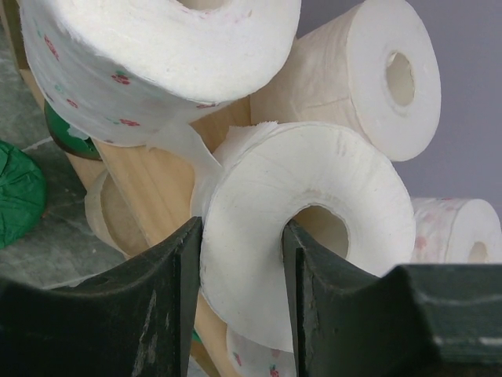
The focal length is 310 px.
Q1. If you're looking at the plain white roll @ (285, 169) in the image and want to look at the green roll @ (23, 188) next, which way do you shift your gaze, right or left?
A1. left

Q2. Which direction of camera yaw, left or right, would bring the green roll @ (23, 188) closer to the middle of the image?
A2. left

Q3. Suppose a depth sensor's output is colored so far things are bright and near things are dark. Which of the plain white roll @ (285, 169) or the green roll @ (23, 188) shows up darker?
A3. the plain white roll

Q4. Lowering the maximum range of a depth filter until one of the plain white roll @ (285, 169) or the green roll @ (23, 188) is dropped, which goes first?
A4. the green roll

